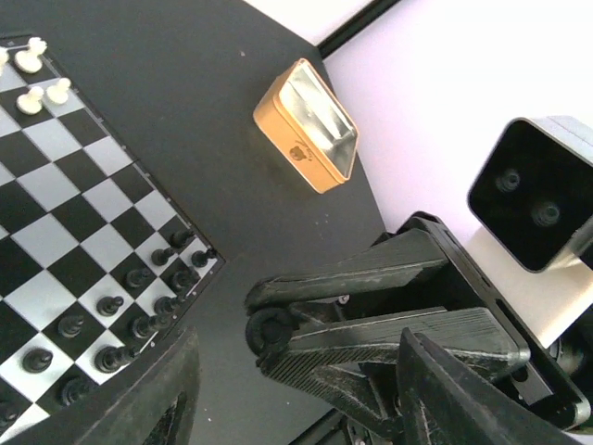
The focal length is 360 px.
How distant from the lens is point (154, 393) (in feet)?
0.221

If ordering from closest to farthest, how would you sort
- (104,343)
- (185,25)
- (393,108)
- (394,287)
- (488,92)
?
(394,287), (104,343), (185,25), (488,92), (393,108)

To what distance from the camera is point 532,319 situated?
0.143 metres

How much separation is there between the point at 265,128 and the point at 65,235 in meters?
0.349

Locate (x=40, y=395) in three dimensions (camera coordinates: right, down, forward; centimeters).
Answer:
(-16.8, 11.1, 23.4)

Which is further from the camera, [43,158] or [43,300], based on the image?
[43,158]

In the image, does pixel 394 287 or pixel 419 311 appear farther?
pixel 394 287

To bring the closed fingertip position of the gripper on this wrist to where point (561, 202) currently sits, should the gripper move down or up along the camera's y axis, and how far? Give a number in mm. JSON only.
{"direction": "up", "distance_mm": 40}

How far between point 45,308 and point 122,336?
0.192 ft

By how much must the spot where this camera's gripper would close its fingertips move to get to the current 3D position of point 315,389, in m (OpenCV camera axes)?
(0.005, 0.021, 0.024)

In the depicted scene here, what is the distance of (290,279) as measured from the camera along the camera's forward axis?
120 mm

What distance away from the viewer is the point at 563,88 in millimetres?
640

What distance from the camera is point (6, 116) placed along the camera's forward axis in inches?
10.90

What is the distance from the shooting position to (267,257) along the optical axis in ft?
1.547

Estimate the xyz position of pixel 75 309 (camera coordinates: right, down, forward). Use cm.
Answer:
(-16.5, 6.2, 26.7)

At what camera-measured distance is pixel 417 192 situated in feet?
2.620

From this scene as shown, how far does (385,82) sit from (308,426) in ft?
2.392

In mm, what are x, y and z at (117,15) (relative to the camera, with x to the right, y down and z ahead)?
(-213, -247, 423)

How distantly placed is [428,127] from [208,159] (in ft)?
1.737

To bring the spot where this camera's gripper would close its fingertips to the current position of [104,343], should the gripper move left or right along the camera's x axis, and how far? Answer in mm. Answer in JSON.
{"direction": "left", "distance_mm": 147}

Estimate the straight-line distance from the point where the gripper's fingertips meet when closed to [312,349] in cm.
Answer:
1.4

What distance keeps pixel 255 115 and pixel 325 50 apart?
46.8 cm

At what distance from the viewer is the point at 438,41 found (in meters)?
0.768

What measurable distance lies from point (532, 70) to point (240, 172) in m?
0.585

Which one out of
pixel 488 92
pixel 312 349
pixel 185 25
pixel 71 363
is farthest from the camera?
pixel 488 92

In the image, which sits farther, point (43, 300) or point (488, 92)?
point (488, 92)

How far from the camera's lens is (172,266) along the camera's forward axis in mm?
342
